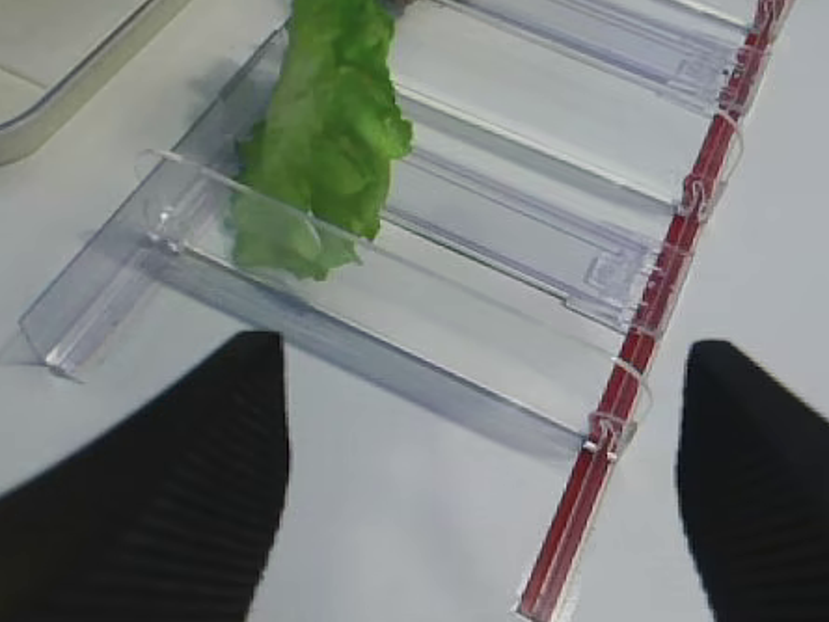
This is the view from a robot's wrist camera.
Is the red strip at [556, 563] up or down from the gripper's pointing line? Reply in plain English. In the gripper's frame, pointing straight at the red strip at [556, 563] requires the gripper to move down.
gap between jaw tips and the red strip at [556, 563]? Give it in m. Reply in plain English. The gap from the gripper tips to the red strip at [556, 563] is around 0.173 m.
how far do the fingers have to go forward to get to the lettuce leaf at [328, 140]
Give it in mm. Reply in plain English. In the pointing direction, the distance still to close between the jaws and the lettuce leaf at [328, 140] is 160 mm.
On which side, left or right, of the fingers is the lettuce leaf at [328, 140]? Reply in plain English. From the hand's current position, the lettuce leaf at [328, 140] is to the left.
